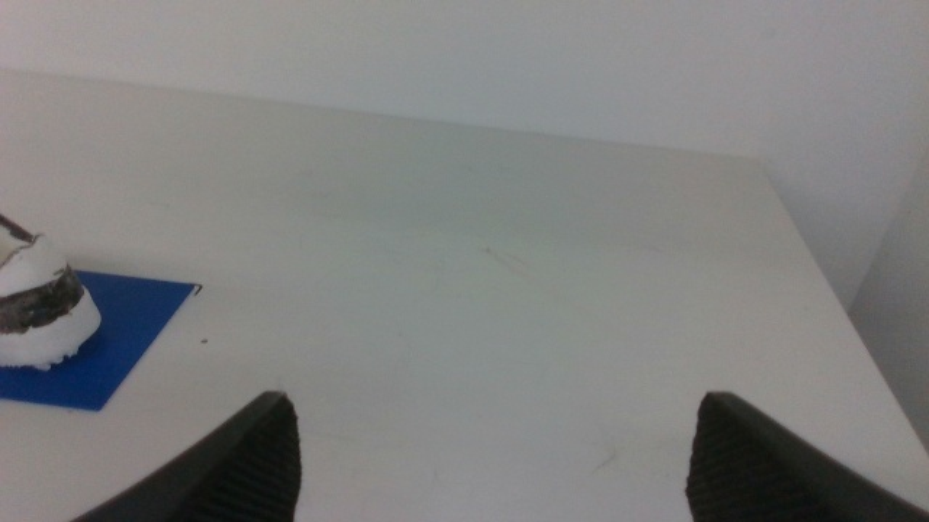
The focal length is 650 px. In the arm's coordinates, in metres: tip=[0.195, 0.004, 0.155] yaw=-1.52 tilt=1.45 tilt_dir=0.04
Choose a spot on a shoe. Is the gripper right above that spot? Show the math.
Shoe: pixel (35, 296)
Going straight down, the gripper lands: below the picture
Error right in the picture: about -0.206 m
Error up in the picture: about 0.177 m
Picture right, in the arm's axes = (cos(yaw), sin(yaw)) = (cos(-1.52), sin(-1.52)) = (0.051, -0.999)
Picture up, in the arm's axes = (-sin(yaw), cos(yaw)) = (0.999, 0.051)
Move = error right * picture right + error up * picture up = -0.206 * (0.051, -0.999) + 0.177 * (0.999, 0.051) = (0.166, 0.215) m
Target = tip + move = (0.195, 0.004) + (0.166, 0.215) = (0.361, 0.219) m
Distance to move = sqrt(0.166^2 + 0.215^2) = 0.272 m
Lined up (within 0.02 m)? 0.272 >= 0.02, so no
